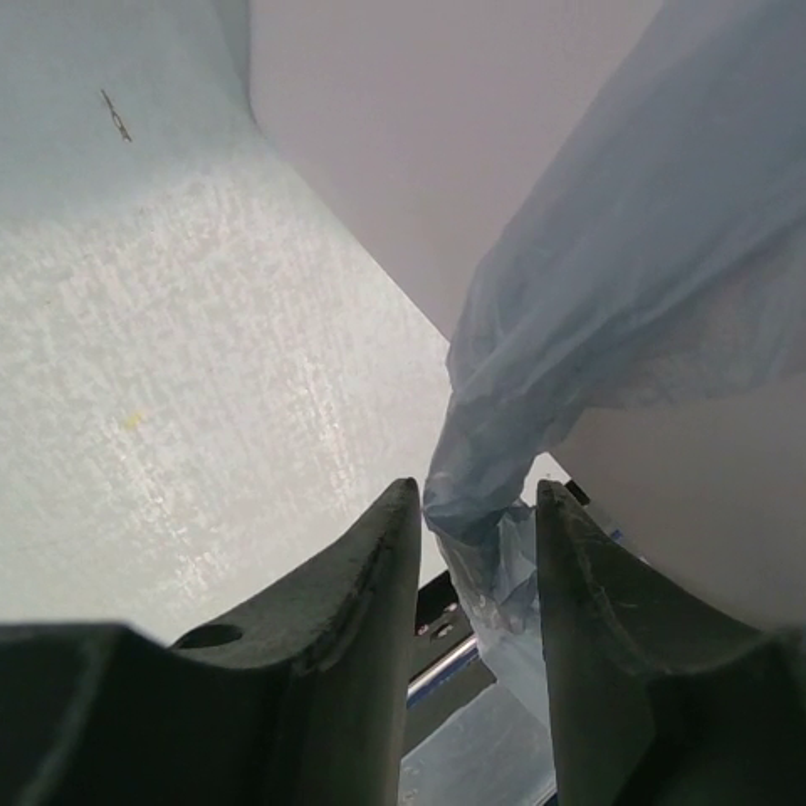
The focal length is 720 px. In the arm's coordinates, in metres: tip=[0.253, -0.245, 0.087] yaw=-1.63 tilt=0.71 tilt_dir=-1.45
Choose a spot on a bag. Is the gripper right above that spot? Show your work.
Bag: at (481, 487)
Spot straight below the gripper: (285, 317)
Error right in the image ≈ -0.008 m (as if seen from straight overhead; perspective puts the point's pixel right of the landing spot)
Error up in the image ≈ 0.019 m (as if seen from straight overhead; perspective puts the point's pixel below the landing spot)
Image right, in the arm's axes = (cos(yaw), sin(yaw)) = (cos(-1.63), sin(-1.63)) = (-0.059, -0.998)
Image up, in the arm's axes = (-sin(yaw), cos(yaw)) = (0.998, -0.059)
Move = error right × image right + error up × image up = -0.008 × (-0.059, -0.998) + 0.019 × (0.998, -0.059) = (0.019, 0.007) m
Target = tip + move = (0.253, -0.245) + (0.019, 0.007) = (0.272, -0.238) m
Length of the move = √(0.019² + 0.007²) = 0.02025 m
Lined up (within 0.02 m)? 0.02025 ≥ 0.02, so no
